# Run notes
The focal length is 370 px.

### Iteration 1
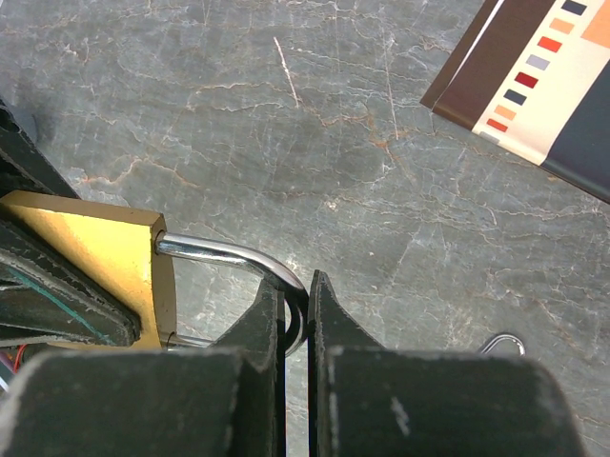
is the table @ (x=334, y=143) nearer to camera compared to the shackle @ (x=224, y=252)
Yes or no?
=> No
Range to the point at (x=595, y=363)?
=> 247 millimeters
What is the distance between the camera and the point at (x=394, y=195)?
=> 291 millimeters

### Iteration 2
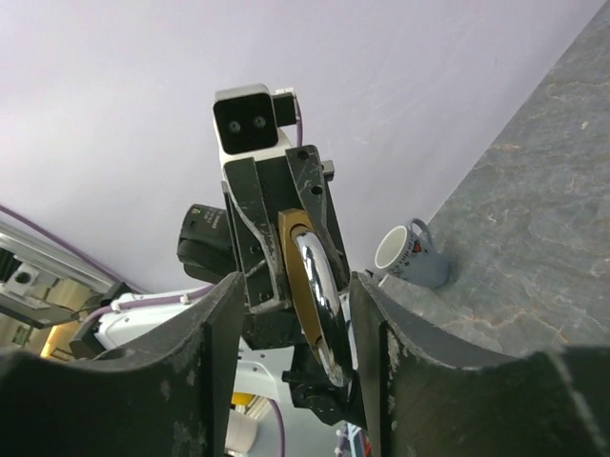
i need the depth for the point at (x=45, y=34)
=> 581 millimeters

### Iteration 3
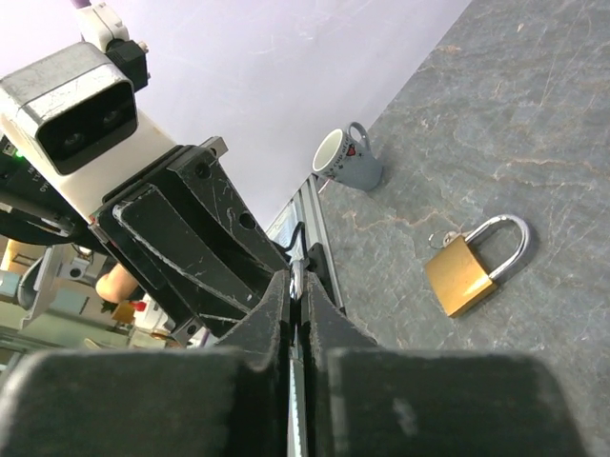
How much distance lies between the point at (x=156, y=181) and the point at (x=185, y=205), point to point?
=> 17 millimeters
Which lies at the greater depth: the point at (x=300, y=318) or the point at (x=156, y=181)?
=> The point at (x=156, y=181)

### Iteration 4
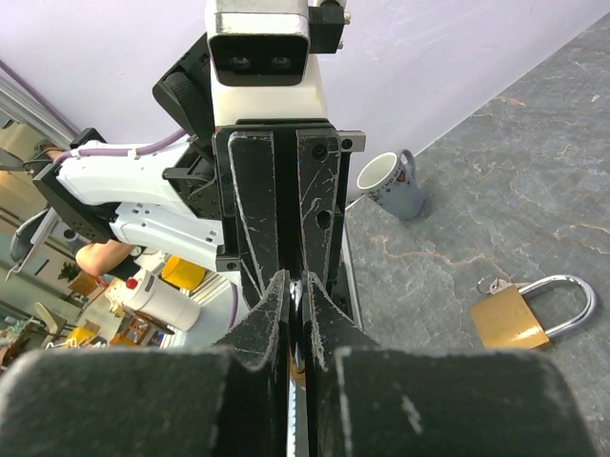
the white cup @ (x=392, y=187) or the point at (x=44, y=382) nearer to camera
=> The point at (x=44, y=382)
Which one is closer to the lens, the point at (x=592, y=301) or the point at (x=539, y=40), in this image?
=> The point at (x=592, y=301)
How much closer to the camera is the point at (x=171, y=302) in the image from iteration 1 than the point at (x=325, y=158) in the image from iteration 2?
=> 535 millimeters

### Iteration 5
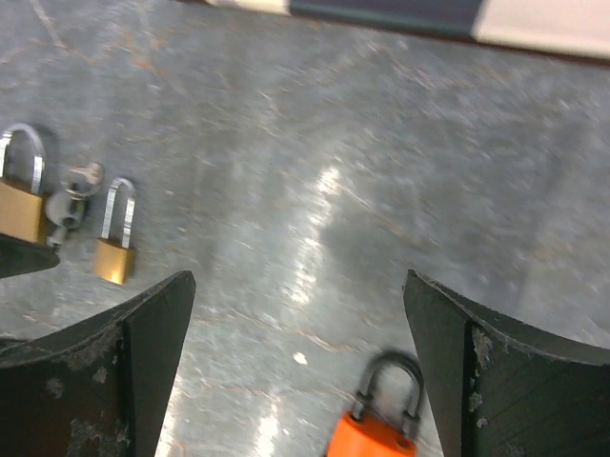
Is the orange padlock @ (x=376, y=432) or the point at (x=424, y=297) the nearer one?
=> The point at (x=424, y=297)
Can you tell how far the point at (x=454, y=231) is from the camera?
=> 179 millimeters
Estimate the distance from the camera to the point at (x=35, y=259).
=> 219 millimeters
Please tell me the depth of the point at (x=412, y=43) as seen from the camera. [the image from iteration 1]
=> 291 millimeters
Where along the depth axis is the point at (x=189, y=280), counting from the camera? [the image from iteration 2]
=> 764 millimeters
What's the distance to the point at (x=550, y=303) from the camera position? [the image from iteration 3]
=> 277 millimeters
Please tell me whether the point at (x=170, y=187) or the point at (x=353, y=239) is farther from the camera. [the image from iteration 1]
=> The point at (x=170, y=187)
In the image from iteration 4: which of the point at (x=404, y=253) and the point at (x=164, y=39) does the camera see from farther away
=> The point at (x=164, y=39)
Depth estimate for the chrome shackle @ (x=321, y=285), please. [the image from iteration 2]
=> 137 millimeters
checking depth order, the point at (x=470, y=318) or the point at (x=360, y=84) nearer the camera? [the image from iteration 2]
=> The point at (x=470, y=318)
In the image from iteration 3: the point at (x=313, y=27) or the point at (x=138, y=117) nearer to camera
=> The point at (x=138, y=117)
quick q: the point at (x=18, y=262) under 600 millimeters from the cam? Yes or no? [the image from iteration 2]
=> No
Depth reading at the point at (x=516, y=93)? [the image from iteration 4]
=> 555 millimeters
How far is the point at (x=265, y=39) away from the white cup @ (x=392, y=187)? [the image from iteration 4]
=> 382 millimeters
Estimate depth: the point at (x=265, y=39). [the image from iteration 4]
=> 151 millimeters
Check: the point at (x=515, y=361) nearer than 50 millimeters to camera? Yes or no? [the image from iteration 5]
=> No
